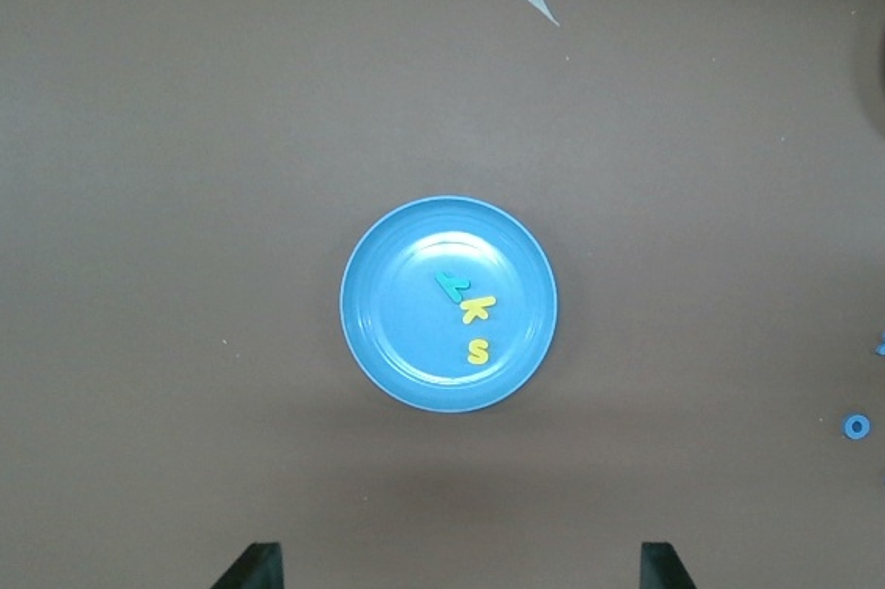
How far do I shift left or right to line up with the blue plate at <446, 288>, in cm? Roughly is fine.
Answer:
Left 4 cm.
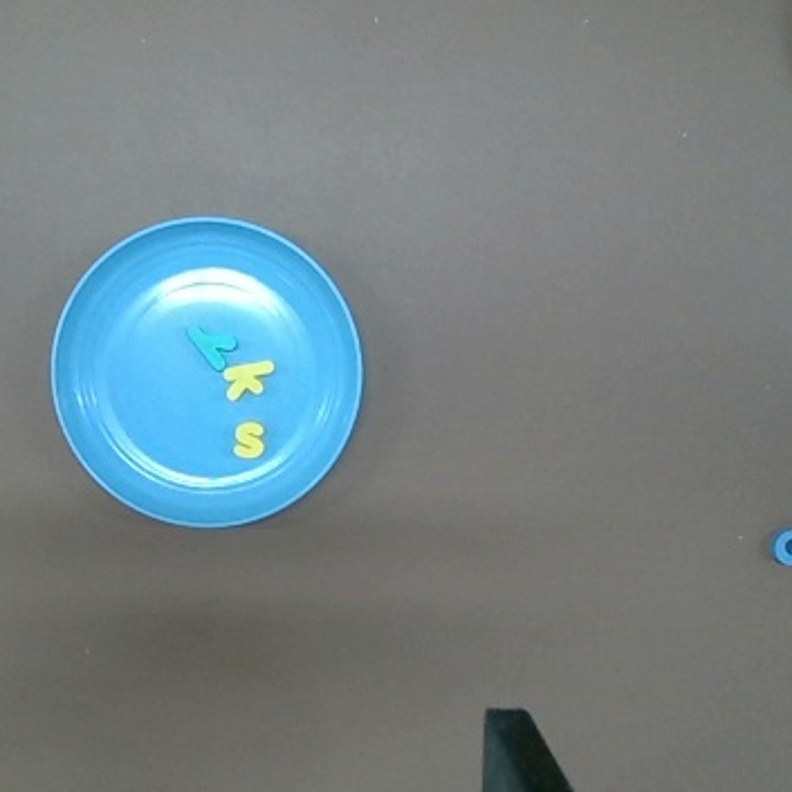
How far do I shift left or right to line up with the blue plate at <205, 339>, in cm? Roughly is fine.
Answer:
Left 4 cm.
